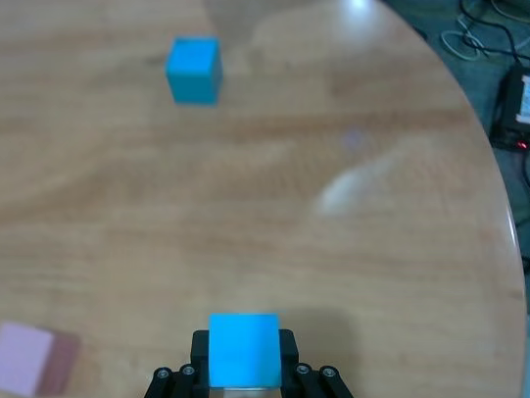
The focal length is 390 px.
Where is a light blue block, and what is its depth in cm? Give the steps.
Pixel: (244, 341)
Endpoints: (244, 315), (244, 387)
Apparent span = 387 - 315 = 72 px
Real span ≈ 2.9 cm
Depth = focal length · real span / apparent span = 390 · 2.9 / 72 = 15.7 cm
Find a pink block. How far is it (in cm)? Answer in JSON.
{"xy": [28, 364], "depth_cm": 18.3}
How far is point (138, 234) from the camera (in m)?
0.237
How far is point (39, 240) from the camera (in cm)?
24.5
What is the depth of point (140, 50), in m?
0.299
